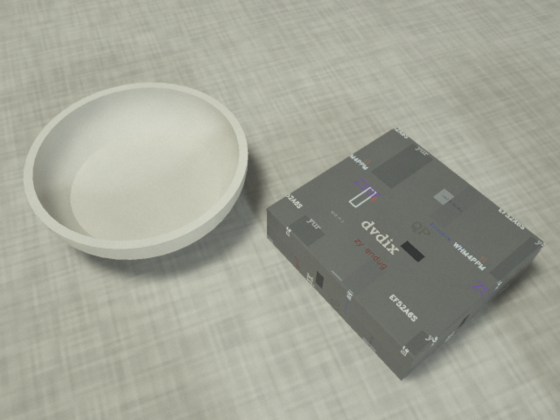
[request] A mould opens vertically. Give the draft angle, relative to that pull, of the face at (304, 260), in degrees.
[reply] 0°
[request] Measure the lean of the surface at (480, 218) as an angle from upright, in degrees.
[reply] 90°
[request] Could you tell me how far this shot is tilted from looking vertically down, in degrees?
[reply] 36°
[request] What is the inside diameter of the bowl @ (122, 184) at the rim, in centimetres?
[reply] 10 cm
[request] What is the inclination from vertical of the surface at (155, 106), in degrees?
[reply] 23°
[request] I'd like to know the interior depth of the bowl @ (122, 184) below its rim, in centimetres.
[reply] 2 cm
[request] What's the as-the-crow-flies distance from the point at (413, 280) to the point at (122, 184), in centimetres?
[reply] 15 cm
